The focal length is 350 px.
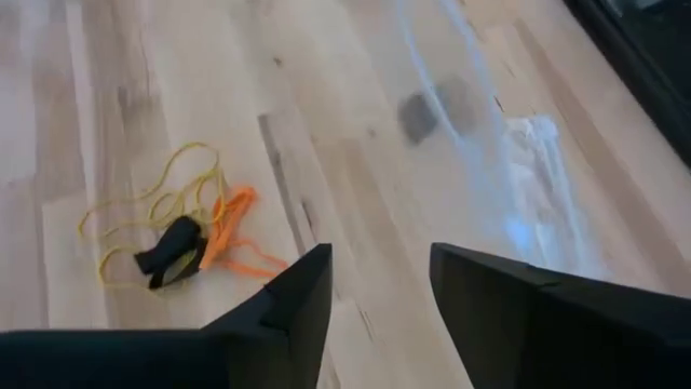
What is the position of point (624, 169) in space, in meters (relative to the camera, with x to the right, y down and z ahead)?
(0.255, -0.025, 0.317)

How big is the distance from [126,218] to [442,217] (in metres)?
0.290

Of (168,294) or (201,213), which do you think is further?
(201,213)

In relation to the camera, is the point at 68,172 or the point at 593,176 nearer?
the point at 593,176

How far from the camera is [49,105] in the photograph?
14.57 inches

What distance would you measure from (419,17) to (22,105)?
0.441 metres

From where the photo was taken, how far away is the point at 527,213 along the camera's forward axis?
307 millimetres

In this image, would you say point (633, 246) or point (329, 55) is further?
point (329, 55)

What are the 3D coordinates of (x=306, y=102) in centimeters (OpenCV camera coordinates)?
(-4.2, -9.6, 35.6)

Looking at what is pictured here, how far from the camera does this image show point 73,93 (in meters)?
0.374

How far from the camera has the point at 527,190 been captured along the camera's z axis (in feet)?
1.031

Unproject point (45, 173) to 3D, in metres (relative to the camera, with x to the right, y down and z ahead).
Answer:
(-0.299, -0.023, 0.343)

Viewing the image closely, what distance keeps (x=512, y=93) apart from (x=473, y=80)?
40mm

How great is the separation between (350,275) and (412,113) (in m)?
0.168

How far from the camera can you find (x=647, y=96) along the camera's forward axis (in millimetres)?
332

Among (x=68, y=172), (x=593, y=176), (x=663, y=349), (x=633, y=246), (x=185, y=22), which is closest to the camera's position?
(x=663, y=349)

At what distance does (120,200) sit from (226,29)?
0.217 m

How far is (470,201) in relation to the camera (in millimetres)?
314

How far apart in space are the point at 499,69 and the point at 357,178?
0.189 m

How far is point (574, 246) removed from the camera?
0.970ft

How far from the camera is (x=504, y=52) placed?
1.199 ft

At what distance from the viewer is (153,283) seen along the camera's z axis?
28.7 centimetres

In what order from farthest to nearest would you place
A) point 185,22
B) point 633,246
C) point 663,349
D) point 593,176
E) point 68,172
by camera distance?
point 185,22 > point 68,172 > point 593,176 > point 633,246 > point 663,349
